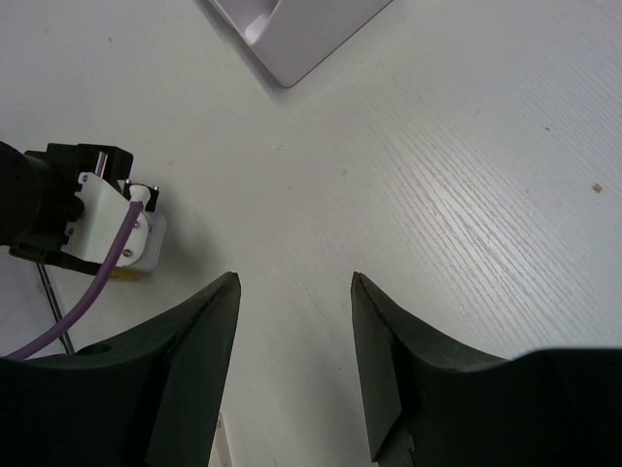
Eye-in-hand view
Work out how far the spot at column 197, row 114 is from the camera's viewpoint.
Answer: 396 mm.
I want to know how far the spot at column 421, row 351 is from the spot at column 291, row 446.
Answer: They're about 282 mm apart.
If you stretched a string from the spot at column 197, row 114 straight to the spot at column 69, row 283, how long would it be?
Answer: roughly 236 mm
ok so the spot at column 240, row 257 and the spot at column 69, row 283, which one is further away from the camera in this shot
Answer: Farther: the spot at column 69, row 283
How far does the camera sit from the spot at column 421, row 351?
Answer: Somewhere near 76 mm.
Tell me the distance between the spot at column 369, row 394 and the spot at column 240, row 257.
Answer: Best guess: 261 mm.
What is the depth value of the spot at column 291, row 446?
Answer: Maybe 313 mm.
